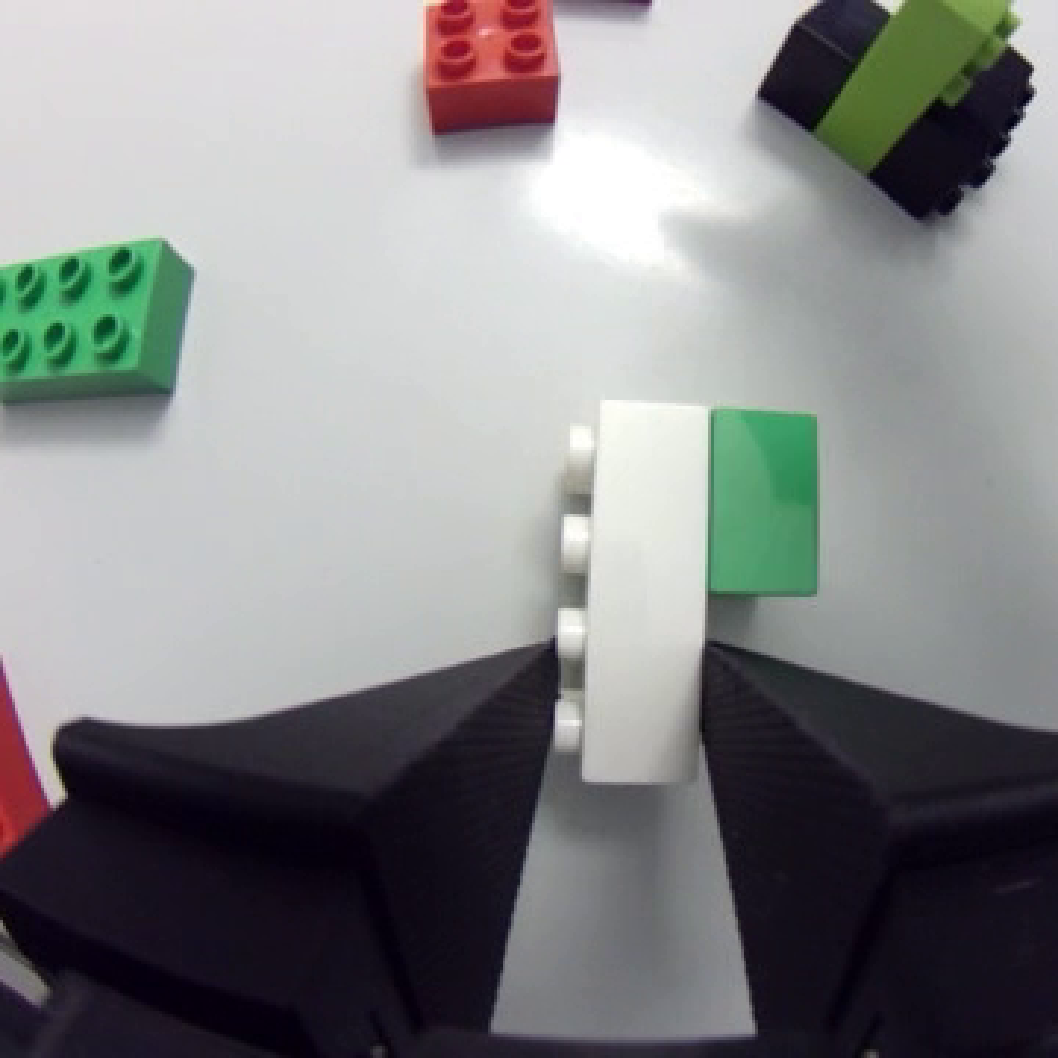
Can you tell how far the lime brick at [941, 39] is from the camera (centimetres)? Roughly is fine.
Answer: Looks like 11 centimetres.
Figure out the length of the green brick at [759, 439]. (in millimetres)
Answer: Probably 33 millimetres.
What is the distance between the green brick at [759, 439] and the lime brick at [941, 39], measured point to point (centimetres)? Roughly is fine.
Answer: Estimated: 10 centimetres.
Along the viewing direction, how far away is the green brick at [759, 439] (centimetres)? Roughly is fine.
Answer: Approximately 12 centimetres.
